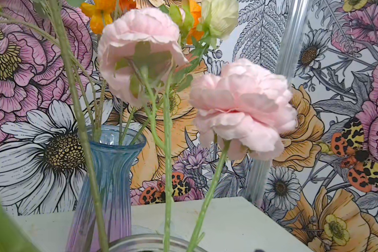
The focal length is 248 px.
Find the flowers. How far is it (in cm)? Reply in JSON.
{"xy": [240, 108], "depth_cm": 17.0}
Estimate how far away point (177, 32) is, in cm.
20.7
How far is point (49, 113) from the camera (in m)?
0.51
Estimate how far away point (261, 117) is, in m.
0.17
